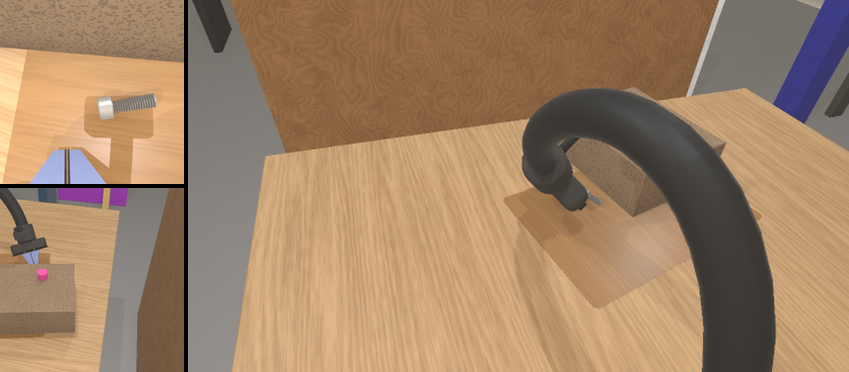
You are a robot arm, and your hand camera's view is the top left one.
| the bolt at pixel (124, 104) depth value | 5.6 inches |
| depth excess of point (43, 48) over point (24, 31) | 1.1 inches |
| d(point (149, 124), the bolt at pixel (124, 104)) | 0.9 inches |
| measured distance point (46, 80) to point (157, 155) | 3.8 inches |
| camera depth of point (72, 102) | 6.2 inches |
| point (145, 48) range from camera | 5.4 inches |
